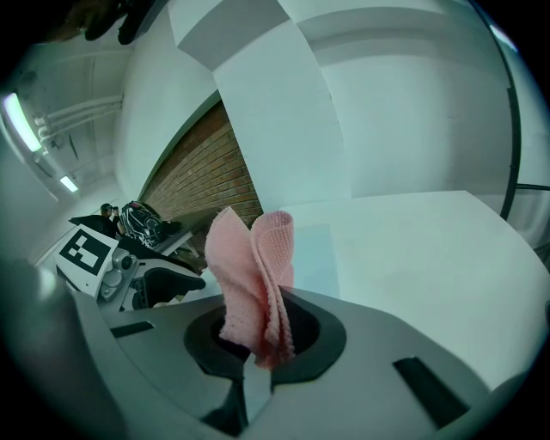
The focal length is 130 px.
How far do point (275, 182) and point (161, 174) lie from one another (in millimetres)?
1690

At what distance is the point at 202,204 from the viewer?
1.21 m

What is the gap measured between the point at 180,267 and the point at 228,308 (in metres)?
0.18

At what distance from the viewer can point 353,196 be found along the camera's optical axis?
0.48 metres

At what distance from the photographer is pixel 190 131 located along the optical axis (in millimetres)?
802

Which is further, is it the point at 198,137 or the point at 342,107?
the point at 198,137

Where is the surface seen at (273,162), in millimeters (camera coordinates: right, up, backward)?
(-7, 245, -515)

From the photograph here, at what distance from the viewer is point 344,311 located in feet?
0.20

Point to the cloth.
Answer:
(253,274)

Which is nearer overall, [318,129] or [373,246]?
[373,246]

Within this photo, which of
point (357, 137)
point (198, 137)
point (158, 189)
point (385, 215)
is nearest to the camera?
point (385, 215)

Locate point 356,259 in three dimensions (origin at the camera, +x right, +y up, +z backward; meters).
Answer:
(0.165, -0.077, -0.235)

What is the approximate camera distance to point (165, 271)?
0.523 ft

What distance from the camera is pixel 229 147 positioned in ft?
2.53

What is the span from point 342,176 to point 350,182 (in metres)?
0.04

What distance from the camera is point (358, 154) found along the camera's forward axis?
408mm

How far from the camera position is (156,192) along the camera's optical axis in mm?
1592

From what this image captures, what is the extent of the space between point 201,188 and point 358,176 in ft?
3.98
